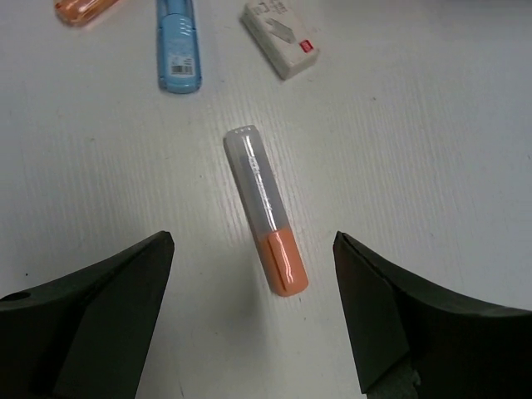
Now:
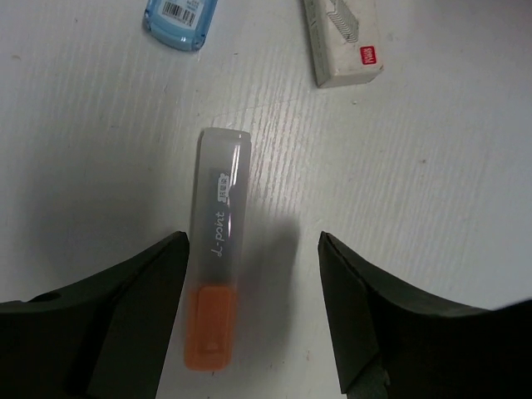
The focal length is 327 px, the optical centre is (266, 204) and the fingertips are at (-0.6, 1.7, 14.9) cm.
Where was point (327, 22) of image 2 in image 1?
[271, 37]
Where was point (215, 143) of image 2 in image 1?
[236, 139]
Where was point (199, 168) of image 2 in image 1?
[233, 161]
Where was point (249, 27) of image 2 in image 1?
[224, 61]
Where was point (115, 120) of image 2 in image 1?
[166, 153]
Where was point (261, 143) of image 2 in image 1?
[263, 130]
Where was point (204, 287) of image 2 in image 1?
[269, 234]
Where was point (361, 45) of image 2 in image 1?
[299, 42]
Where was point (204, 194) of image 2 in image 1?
[243, 175]
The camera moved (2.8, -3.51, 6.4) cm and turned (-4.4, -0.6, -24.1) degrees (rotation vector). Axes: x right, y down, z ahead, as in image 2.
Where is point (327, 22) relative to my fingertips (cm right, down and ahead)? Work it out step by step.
Match in image 1: (271, 37)
Lens distortion: small
Without the rotation = (271, 37) rotated by (4.4, 0.6, 24.1) degrees = (351, 23)
Shift in x = 351 - 327 = 24 px
Pixels from centre = 351 - 266 = 85 px
Depth = (focal length * move right - pixels from centre * move ahead) / shift = (327 * 2.8 - 85 * 6.4) / 24 = (915.6 - 544) / 24 = 371.6 / 24 = 15.5 cm
Right of the camera = (x - centre x) * depth / focal length = (327 - 266) * 15.5 / 327 = 2.9 cm
Down from the camera = (y - centre y) * depth / focal length = (22 - 204) * 15.5 / 327 = -8.6 cm
From the fingertips = (right, down, depth) - fingertips = (2.9, -8.6, 15.5) - (-0.6, 1.7, 14.9) = (3.5, -10.3, 0.6) cm
Between the fingers? no
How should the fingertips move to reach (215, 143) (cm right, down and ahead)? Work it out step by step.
Match in image 1: (236, 139)
Lens distortion: small
Without the rotation = (236, 139) rotated by (4.4, 0.6, 24.1) degrees = (274, 107)
Shift in x = 274 - 215 = 59 px
Pixels from centre = 274 - 266 = 8 px
Depth = (focal length * move right - pixels from centre * move ahead) / shift = (327 * 2.8 - 8 * 6.4) / 59 = (915.6 - 51.2) / 59 = 864.4 / 59 = 14.7 cm
Right of the camera = (x - centre x) * depth / focal length = (215 - 266) * 14.7 / 327 = -2.3 cm
Down from the camera = (y - centre y) * depth / focal length = (143 - 204) * 14.7 / 327 = -2.7 cm
From the fingertips = (right, down, depth) - fingertips = (-2.3, -2.7, 14.7) - (-0.6, 1.7, 14.9) = (-1.7, -4.4, -0.2) cm
Between the fingers? no
